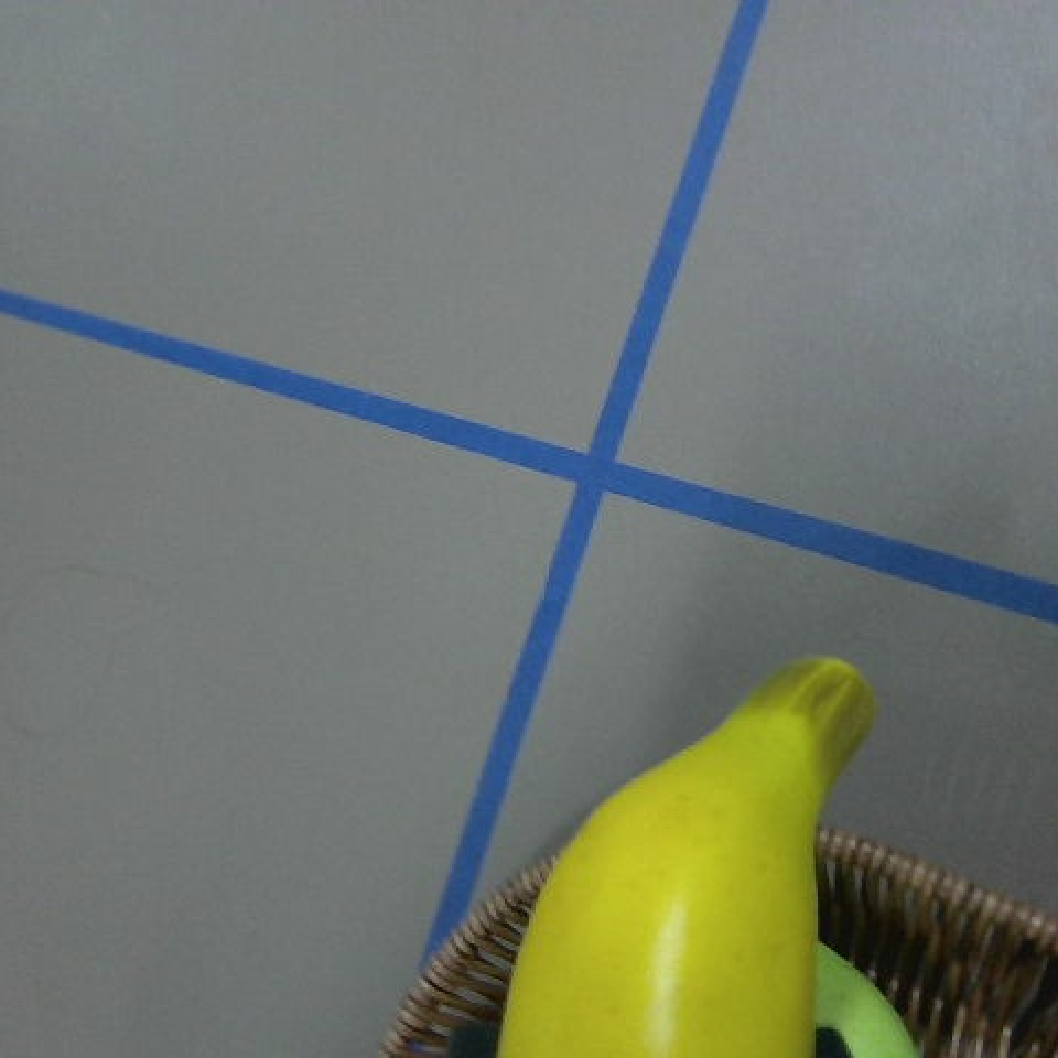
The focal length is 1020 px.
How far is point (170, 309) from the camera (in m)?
0.416
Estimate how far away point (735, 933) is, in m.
0.116
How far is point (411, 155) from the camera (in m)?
0.384
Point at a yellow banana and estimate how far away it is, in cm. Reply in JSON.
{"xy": [671, 935], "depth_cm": 11.5}
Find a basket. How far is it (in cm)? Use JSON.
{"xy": [984, 975], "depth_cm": 25.1}
